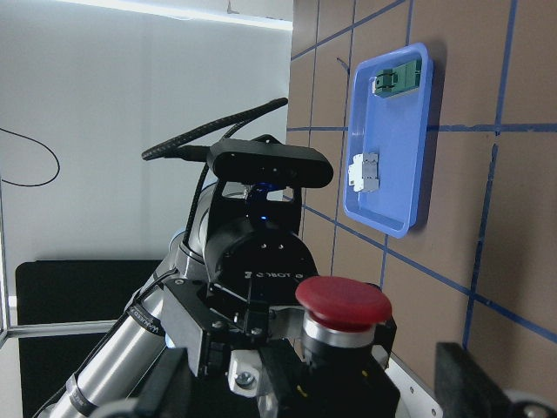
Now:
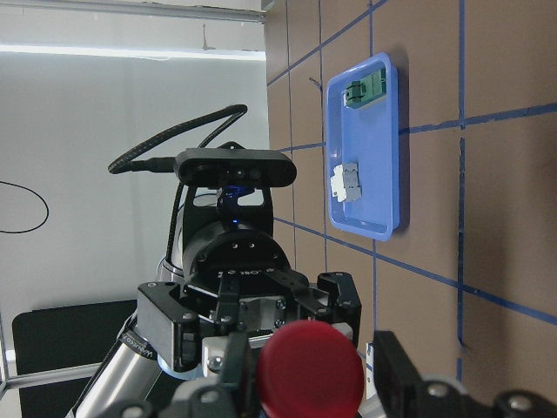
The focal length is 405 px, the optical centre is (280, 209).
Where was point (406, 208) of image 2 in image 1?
[425, 208]
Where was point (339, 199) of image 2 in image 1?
[356, 189]
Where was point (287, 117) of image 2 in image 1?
[309, 96]
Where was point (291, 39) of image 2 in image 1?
[322, 14]
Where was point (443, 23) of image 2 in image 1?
[490, 19]
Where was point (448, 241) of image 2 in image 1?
[465, 248]
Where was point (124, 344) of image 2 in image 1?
[130, 317]
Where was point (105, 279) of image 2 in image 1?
[110, 238]
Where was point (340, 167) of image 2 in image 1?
[361, 156]
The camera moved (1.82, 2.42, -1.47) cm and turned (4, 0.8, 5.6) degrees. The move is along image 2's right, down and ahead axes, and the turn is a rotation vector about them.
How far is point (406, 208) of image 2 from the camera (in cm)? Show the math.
In image 1: (425, 208)
Lens distortion: small
Without the rotation = (425, 208) rotated by (-4, -0.8, -5.6) degrees = (419, 222)
Disparity in y = 222 − 208 = 14 px
Pixels from centre = 222 − 209 = 13 px
Depth = (focal length × move down − pixels from centre × move ahead) ÷ disparity = (405 × 2.42 − 13 × (-1.47)) ÷ 14 = (980.1 − (-19.11)) ÷ 14 = 999.21 ÷ 14 = 71.4 cm
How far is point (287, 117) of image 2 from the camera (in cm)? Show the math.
In image 1: (309, 96)
Lens distortion: small
Without the rotation = (309, 96) rotated by (-4, -0.8, -5.6) degrees = (293, 124)
Disparity in y = 124 − 117 = 7 px, too small to triangulate
Depth by eye ≈ 124.7 cm
